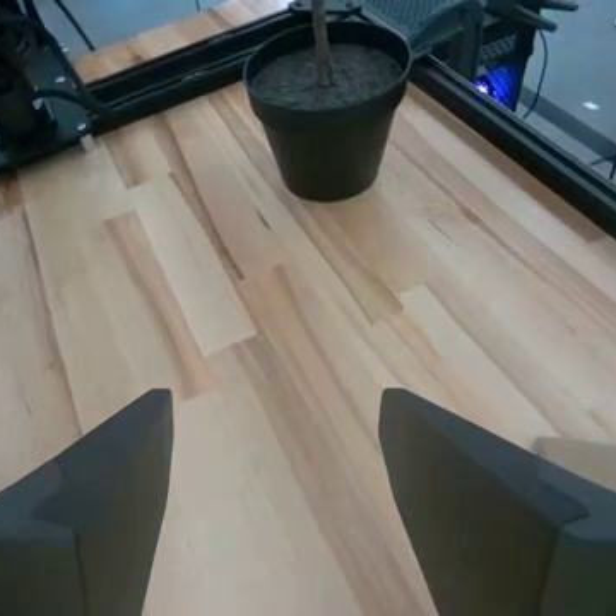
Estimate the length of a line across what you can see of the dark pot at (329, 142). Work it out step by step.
Actual size ≈ 9.8 cm
Edge pixels: (255, 112), (394, 112)
Size in pixels = 394 - 255 = 139 px
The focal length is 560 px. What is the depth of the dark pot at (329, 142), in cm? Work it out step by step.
Distance from the camera = focal length · actual size / size in pixels = 560 · 9.8 / 139 = 39.5 cm
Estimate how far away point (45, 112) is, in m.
0.550
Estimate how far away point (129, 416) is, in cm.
9.0
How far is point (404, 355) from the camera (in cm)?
35.6
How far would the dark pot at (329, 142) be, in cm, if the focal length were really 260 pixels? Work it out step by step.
Distance from the camera = focal length · actual size / size in pixels = 260 · 9.8 / 139 = 18.3 cm
